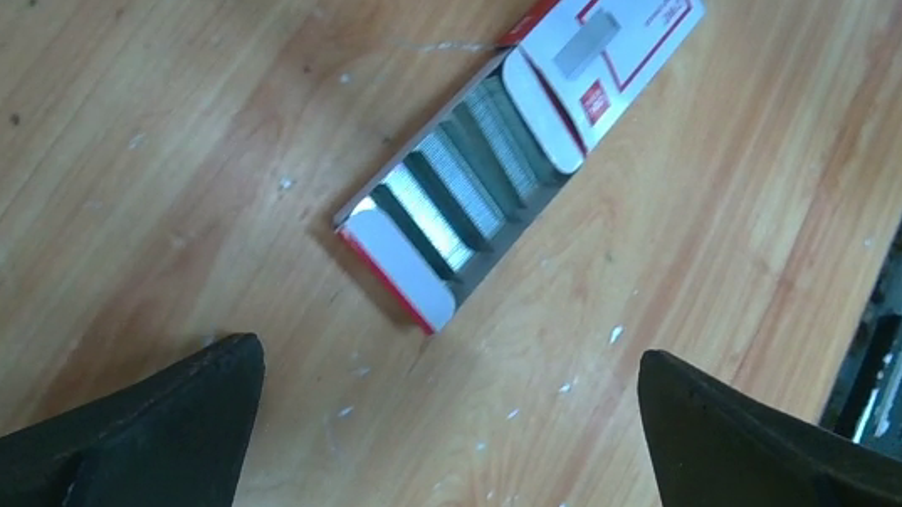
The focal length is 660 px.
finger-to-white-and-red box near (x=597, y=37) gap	0.10 meters
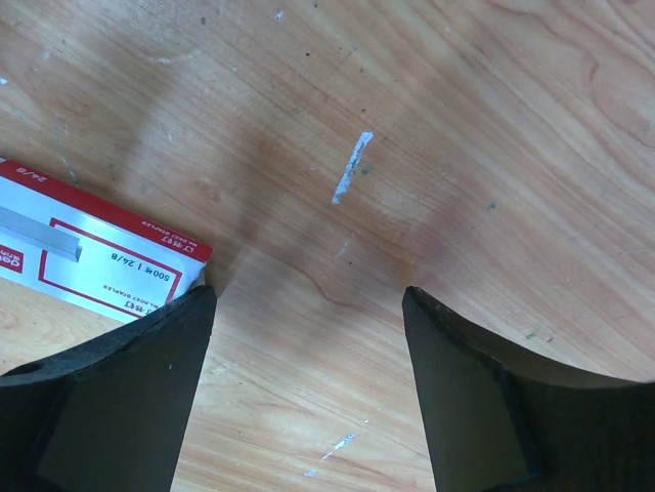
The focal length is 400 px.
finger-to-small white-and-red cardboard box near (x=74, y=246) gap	0.08 meters
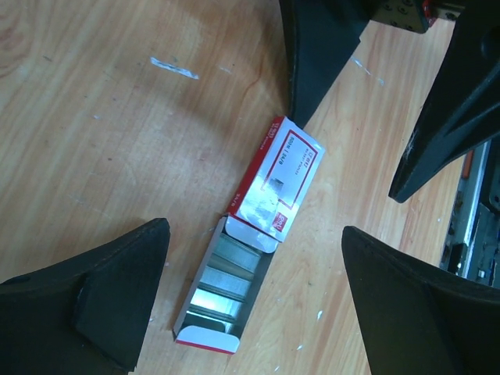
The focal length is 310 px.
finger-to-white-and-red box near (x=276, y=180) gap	0.04 meters
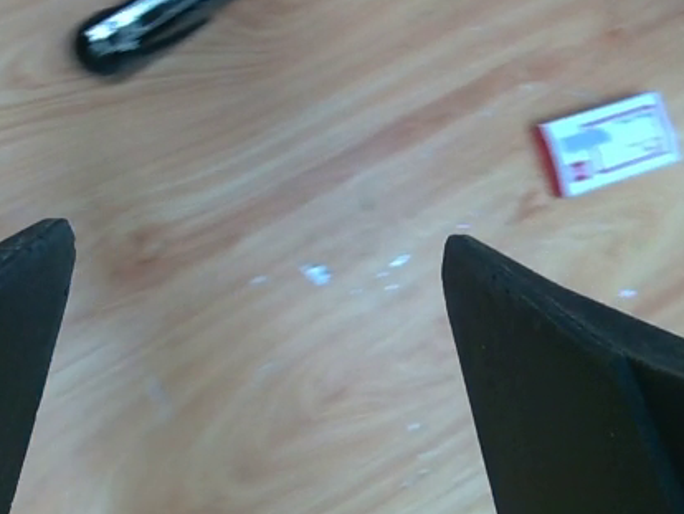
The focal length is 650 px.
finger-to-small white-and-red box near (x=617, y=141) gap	0.26 meters
